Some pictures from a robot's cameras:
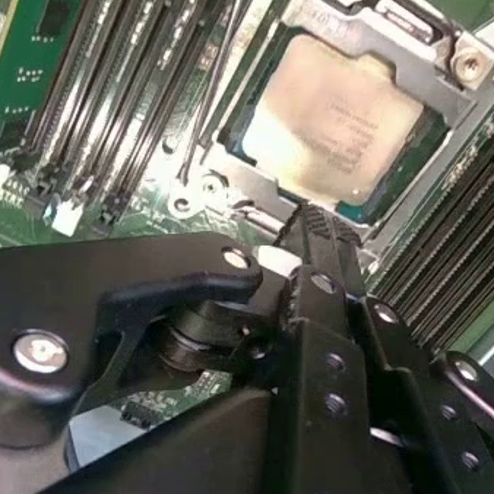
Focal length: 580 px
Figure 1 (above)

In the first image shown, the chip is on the right.
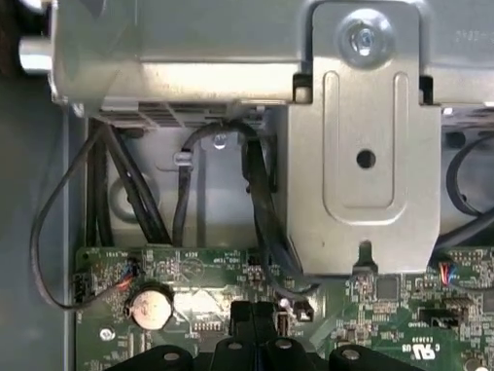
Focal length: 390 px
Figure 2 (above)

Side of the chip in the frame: right.
